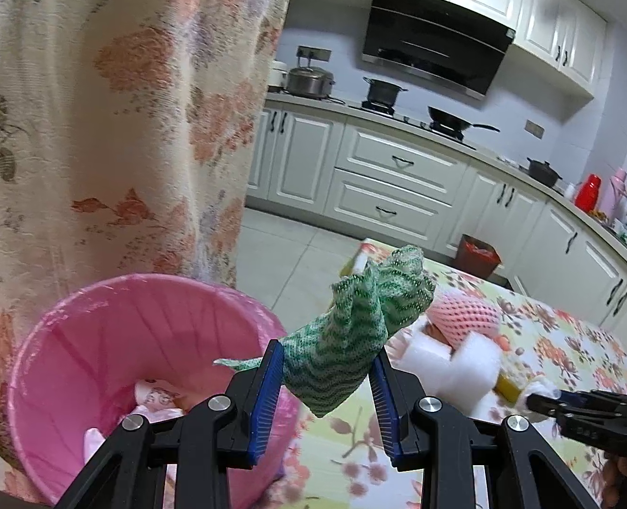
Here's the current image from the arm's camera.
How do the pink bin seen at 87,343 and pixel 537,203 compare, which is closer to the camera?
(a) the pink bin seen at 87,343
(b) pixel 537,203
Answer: (a)
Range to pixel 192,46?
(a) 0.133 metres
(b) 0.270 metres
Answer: (b)
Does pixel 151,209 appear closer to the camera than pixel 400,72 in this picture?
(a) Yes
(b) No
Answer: (a)
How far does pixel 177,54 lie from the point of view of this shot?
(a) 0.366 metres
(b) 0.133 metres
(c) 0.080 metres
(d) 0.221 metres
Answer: (d)
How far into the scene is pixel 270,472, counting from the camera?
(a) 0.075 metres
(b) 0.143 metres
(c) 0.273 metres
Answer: (b)
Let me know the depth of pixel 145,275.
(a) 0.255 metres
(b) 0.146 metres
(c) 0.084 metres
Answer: (a)
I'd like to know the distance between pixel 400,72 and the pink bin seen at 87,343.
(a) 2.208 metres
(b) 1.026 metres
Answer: (a)
